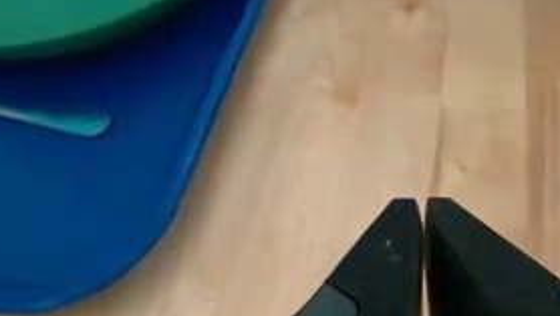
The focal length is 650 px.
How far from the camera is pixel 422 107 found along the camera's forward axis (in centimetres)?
36.3

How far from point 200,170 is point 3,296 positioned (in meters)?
0.11

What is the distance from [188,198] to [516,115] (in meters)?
0.18

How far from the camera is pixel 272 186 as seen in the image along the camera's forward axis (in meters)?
0.35

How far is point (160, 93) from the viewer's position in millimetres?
399

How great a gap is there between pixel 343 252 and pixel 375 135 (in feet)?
0.24

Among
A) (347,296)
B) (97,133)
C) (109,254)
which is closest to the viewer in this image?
(347,296)

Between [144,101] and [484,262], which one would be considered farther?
[144,101]

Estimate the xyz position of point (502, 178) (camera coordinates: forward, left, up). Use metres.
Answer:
(0.327, -0.115, -0.010)

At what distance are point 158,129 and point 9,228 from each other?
0.299 ft

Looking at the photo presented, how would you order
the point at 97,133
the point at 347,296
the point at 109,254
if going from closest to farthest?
the point at 347,296 < the point at 109,254 < the point at 97,133

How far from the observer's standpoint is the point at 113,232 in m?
0.34

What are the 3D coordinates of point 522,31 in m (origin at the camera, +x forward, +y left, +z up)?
(0.387, -0.151, 0.079)

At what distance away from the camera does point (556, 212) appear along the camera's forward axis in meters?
0.31

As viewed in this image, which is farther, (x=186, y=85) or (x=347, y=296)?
(x=186, y=85)

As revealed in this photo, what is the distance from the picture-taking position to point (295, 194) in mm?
342

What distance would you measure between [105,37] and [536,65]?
0.831ft

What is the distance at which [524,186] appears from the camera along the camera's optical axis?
1.057ft

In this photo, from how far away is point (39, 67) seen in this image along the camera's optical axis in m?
0.43

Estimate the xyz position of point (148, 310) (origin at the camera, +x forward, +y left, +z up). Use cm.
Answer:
(31.6, 6.0, -7.0)

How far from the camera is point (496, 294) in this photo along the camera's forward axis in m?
0.07

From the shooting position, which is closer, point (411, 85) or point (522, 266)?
point (522, 266)

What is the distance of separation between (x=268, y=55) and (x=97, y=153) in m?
0.12
